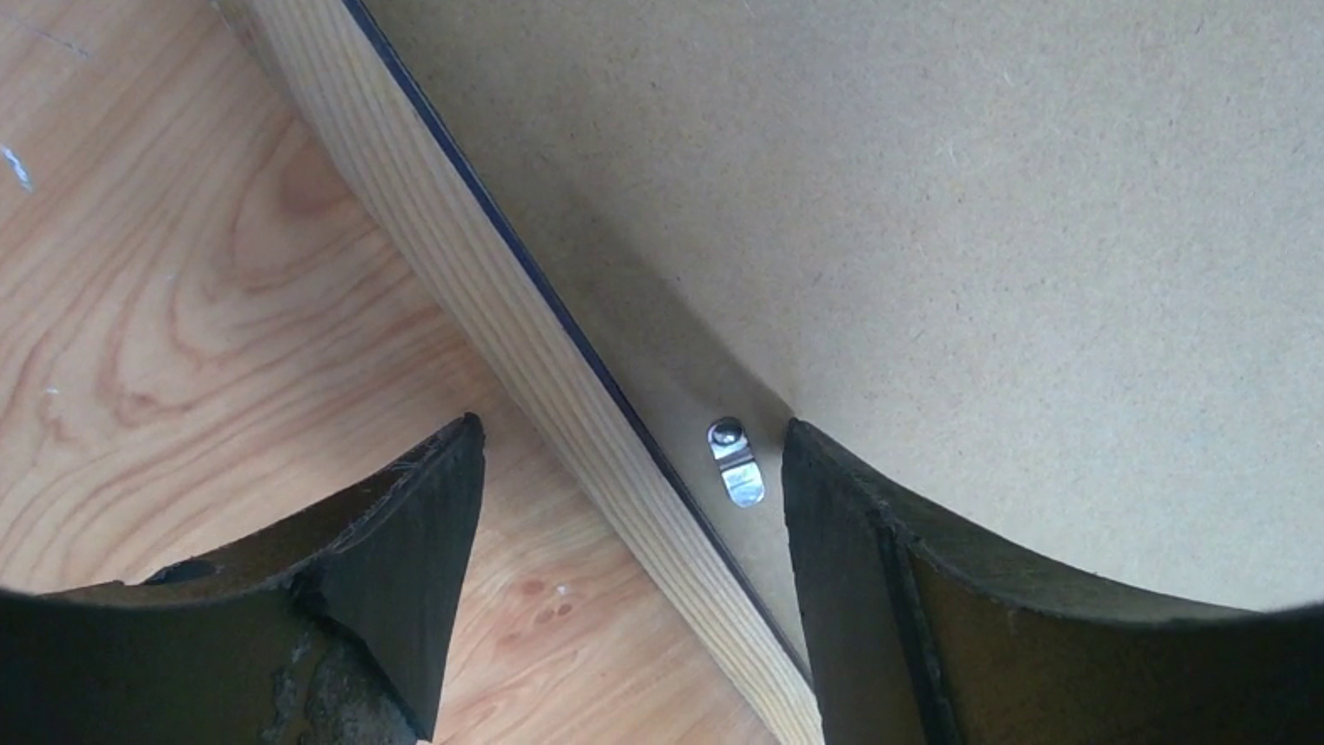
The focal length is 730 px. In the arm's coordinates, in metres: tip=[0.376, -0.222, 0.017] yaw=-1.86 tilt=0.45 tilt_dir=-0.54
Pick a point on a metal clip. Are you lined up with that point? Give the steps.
Metal clip: at (730, 449)
Going straight down, the gripper lands at: (627, 417)
Error right in the image ~ 0.024 m
Error up in the image ~ -0.010 m
Image right, in the arm's axes = (cos(yaw), sin(yaw)) = (cos(-1.86), sin(-1.86)) = (-0.285, -0.958)
Image up, in the arm's axes = (-sin(yaw), cos(yaw)) = (0.958, -0.285)
Move = error right * image right + error up * image up = 0.024 * (-0.285, -0.958) + (-0.010) * (0.958, -0.285) = (-0.016, -0.020) m
New position = tip + move = (0.376, -0.222) + (-0.016, -0.020) = (0.360, -0.242) m
Length of the move = sqrt((-0.016)**2 + (-0.020)**2) = 0.026 m
Lined up (within 0.02 m)? 0.026 >= 0.02, so no
